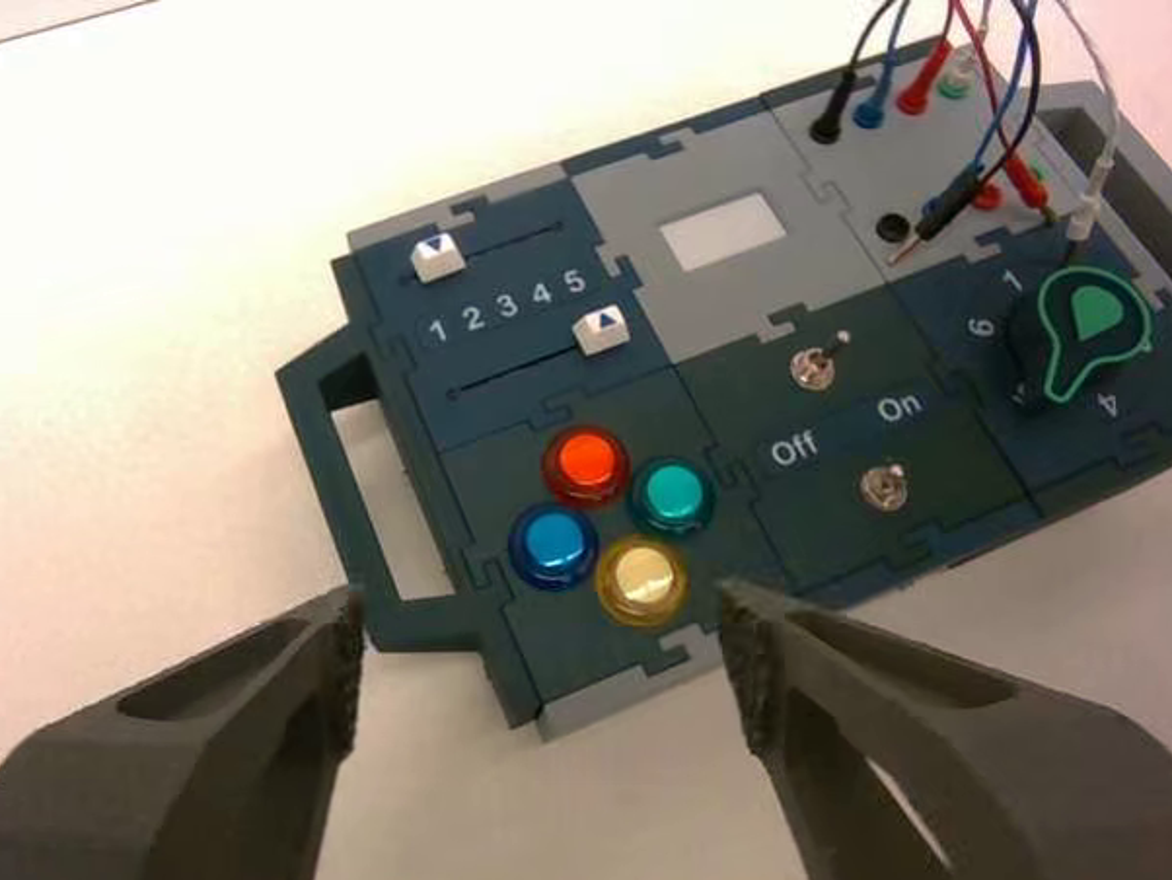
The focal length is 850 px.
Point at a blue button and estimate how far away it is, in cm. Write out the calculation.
Position in the image: (557, 548)
Edge pixels: (510, 534), (592, 561)
Size in the image = √((592 − 510)² + (561 − 534)²) = 86 px
Physical size ≈ 3.1 cm
Distance from the camera = focal length × physical size ÷ size in the image = 850 × 3.1 ÷ 86 = 30.6 cm
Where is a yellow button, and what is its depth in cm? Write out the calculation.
Position in the image: (639, 577)
Edge pixels: (596, 568), (686, 599)
Size in the image = √((686 − 596)² + (599 − 568)²) = 95 px
Physical size ≈ 3.3 cm
Distance from the camera = focal length × physical size ÷ size in the image = 850 × 3.3 ÷ 95 = 29.5 cm
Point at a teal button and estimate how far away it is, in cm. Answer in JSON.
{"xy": [672, 497], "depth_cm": 30.3}
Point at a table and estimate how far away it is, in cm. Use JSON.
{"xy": [16, 390], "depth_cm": 42.7}
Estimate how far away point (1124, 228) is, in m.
0.354
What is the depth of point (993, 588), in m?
0.385
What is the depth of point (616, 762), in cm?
36.1
